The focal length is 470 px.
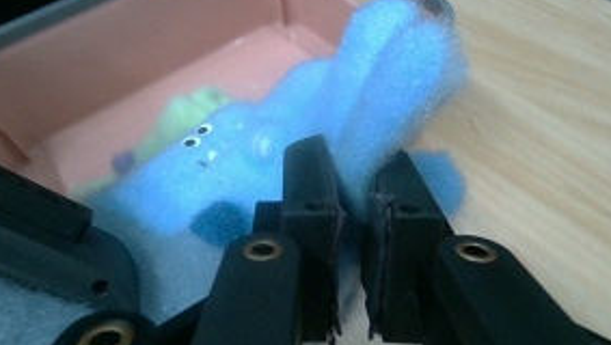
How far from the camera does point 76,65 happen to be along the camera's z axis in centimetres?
32.3

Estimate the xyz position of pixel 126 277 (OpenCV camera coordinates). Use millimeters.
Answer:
(-38, 22, 98)

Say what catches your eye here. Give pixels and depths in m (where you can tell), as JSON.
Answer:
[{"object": "pale wooden counter", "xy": [594, 134], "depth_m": 0.306}, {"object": "fluffy light-blue glove", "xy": [376, 83]}, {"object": "pink bin", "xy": [163, 37], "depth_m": 0.349}]

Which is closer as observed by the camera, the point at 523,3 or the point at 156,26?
the point at 156,26

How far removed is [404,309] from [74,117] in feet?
1.09

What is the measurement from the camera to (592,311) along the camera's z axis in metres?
0.24

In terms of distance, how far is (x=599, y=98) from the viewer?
325 millimetres

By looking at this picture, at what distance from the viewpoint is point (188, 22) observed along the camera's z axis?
1.165 ft

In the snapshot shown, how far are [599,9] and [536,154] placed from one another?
17.4 cm

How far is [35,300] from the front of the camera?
0.09 meters

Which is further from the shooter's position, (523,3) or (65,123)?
(523,3)

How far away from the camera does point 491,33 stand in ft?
1.23

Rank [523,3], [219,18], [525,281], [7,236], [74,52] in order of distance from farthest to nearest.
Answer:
[523,3] → [219,18] → [74,52] → [7,236] → [525,281]

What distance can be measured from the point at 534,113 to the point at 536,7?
12.6 centimetres

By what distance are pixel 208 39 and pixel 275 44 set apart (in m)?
0.06

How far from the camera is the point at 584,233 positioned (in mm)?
265

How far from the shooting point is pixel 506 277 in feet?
0.21

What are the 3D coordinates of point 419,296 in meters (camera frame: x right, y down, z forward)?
(0.018, 0.020, 0.076)
